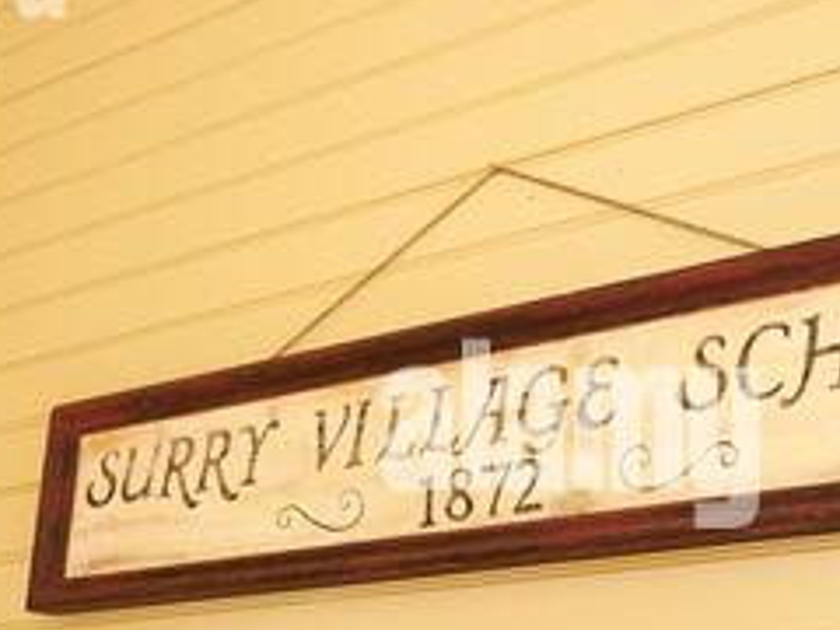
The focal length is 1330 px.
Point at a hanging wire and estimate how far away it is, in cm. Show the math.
Pixel: (467, 197)
Edges: (281, 344), (757, 243)
Size in pixels = sqrt((757 - 281)^2 + (344 - 243)^2) = 487 px
True size: about 44.9 cm
Distance = focal length * true size / size in pixels = 1330 * 44.9 / 487 = 122.6 cm
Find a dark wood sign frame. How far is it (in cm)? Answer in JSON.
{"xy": [670, 519], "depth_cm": 99.6}
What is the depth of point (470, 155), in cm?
122.7
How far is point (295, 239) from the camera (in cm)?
130.2
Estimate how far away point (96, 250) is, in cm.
144.8
